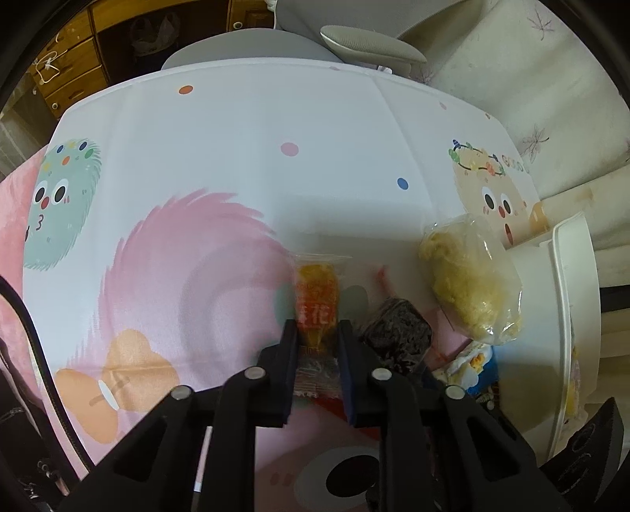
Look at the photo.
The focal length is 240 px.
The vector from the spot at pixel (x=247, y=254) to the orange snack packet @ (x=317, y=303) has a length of 50 mm.
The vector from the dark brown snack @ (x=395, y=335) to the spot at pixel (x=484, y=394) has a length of 114 mm.
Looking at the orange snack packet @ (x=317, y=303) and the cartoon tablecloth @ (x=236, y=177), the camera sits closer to the orange snack packet.
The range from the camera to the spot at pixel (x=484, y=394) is 141 mm.
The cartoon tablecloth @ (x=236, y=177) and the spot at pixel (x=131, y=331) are 114 mm apart.
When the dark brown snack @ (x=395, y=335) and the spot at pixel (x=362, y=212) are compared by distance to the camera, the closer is the dark brown snack @ (x=395, y=335).
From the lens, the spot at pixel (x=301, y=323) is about 115 mm away.
